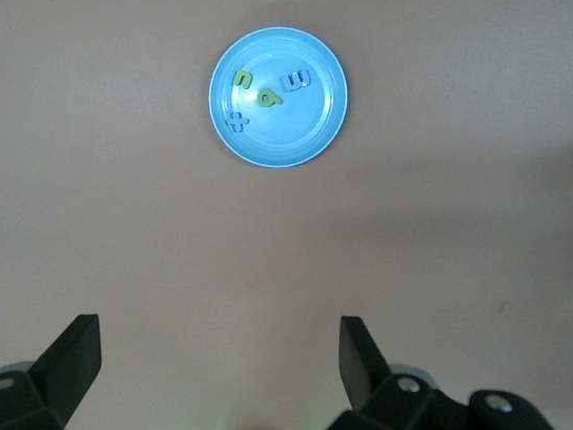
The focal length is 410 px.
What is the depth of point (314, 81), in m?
0.594
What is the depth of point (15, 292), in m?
0.695
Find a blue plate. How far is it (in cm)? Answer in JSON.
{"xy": [278, 88], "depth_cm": 60.2}
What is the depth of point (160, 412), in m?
0.706
